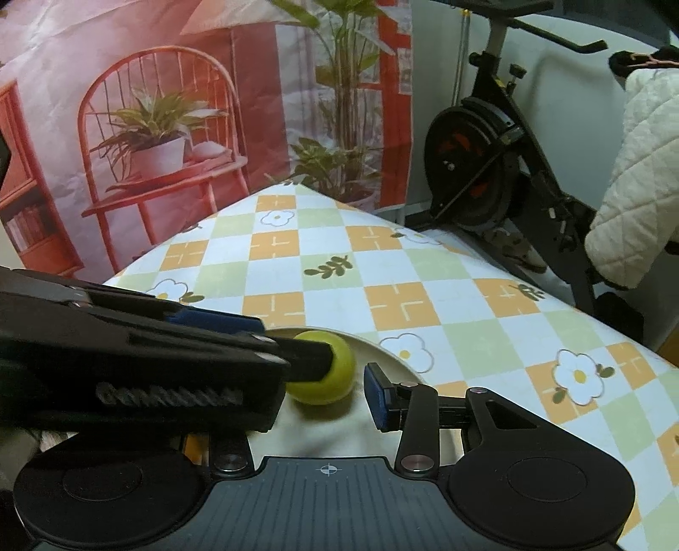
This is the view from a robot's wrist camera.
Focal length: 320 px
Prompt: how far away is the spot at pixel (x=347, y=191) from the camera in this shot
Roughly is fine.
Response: 35 inches

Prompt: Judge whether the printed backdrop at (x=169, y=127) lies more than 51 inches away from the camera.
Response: no

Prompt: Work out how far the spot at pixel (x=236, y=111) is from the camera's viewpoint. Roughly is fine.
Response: 25 inches

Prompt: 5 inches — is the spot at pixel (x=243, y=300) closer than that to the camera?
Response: no

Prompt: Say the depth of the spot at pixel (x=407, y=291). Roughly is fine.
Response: 11 inches

